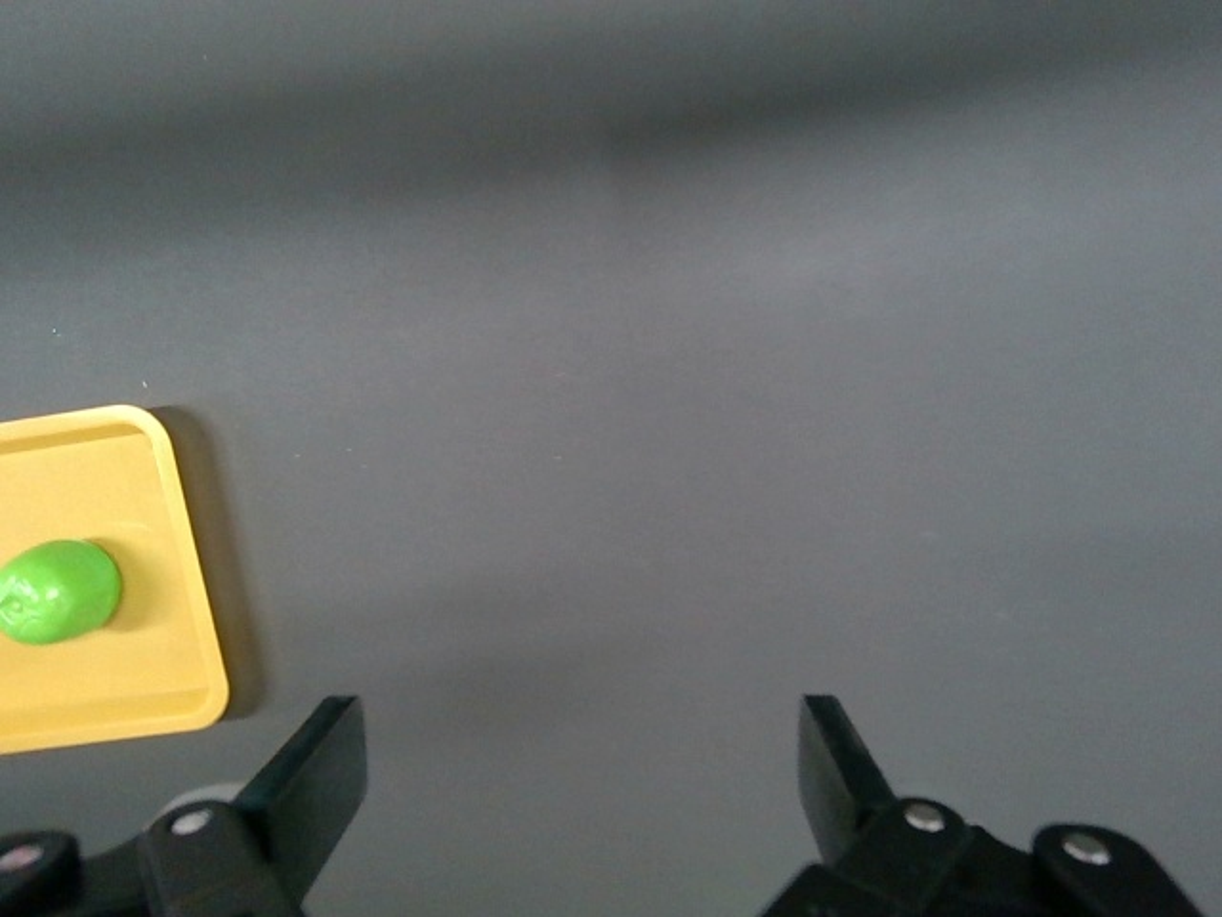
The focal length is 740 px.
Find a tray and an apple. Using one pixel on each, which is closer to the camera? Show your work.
Tray: at (105, 705), depth ≈ 60.5 cm
Apple: at (58, 589), depth ≈ 53.8 cm
Depths: 53.8 < 60.5
Closer to the camera: apple
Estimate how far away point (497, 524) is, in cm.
57.0
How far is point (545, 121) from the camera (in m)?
0.53
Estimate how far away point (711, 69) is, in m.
0.52
